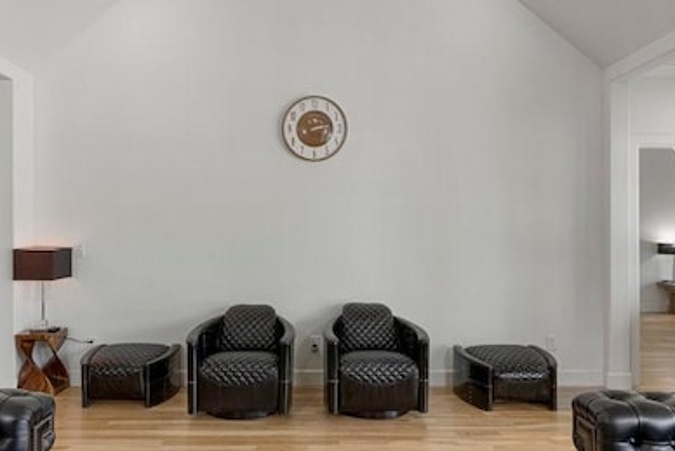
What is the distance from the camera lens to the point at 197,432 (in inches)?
151

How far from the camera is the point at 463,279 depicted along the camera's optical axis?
502 cm

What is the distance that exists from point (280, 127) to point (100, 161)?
1.68 meters

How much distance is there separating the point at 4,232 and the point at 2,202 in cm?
26

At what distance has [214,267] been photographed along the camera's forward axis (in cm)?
496

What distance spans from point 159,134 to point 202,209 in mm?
786

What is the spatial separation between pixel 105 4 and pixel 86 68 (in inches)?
23.3

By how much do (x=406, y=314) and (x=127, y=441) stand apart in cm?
253

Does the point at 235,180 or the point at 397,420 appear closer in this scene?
the point at 397,420

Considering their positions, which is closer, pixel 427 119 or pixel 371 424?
pixel 371 424

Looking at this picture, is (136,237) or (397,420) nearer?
(397,420)

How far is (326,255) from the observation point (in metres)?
4.99

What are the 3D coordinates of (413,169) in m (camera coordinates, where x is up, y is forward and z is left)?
(0.50, 5.02, -0.68)

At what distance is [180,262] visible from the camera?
195 inches

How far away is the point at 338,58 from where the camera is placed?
500cm

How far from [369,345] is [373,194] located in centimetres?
135

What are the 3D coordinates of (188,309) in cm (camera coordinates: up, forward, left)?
(-77, 496, 136)

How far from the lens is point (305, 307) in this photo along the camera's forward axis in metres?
4.98

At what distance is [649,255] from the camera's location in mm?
6928

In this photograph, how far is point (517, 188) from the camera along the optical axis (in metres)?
5.06

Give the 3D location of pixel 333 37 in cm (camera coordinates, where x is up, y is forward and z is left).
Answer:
(170, 500, 5)
